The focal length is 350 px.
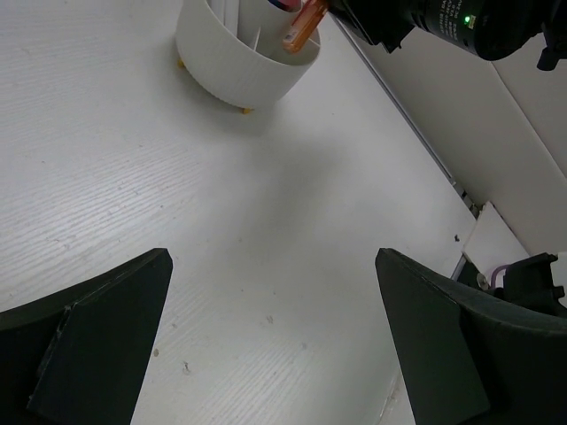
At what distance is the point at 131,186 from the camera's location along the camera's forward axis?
309 millimetres

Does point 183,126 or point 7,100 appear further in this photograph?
point 183,126

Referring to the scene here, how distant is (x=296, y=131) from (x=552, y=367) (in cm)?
42.8

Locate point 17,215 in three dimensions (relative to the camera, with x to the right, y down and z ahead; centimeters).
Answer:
(-19.9, -0.1, 25.3)

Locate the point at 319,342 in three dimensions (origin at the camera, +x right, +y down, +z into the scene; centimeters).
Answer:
(3.4, 12.8, 35.6)

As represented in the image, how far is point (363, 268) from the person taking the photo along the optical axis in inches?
16.99

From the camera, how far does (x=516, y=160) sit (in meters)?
0.628

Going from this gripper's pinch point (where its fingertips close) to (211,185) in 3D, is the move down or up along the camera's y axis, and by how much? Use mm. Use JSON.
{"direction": "up", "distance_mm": 49}

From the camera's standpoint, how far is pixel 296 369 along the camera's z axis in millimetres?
330

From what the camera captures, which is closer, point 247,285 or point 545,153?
point 247,285

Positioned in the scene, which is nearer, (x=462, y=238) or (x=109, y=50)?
(x=109, y=50)

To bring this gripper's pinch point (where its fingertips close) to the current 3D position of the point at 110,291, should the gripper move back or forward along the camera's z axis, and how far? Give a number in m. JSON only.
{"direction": "back", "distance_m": 0.049}

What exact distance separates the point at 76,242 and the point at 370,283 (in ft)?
1.045

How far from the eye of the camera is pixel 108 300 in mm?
99

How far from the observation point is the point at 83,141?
301mm

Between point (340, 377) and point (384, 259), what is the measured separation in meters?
0.260

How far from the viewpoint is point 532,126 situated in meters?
0.588

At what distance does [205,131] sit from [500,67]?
515 millimetres

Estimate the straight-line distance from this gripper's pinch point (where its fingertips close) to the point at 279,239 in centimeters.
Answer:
22.8

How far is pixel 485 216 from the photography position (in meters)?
0.660

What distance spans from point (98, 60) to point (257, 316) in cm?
29.4

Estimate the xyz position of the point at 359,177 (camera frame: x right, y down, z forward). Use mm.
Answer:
(104, -57, 495)

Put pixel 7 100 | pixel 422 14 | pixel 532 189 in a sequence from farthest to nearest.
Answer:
pixel 532 189, pixel 7 100, pixel 422 14

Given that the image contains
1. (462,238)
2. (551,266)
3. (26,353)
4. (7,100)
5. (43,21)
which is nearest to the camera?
(26,353)

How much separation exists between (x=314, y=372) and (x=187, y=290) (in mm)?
149

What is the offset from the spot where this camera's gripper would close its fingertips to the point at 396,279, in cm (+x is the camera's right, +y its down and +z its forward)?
(4.6, 0.6, -2.4)

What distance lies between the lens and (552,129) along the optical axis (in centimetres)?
57.4
